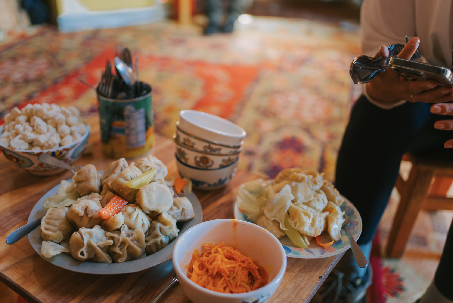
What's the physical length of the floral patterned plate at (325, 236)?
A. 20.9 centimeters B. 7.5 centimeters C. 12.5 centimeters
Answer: A
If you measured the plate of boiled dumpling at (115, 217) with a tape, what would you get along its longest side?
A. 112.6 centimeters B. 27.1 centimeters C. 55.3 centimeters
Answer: B
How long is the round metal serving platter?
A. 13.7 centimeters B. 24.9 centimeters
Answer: B
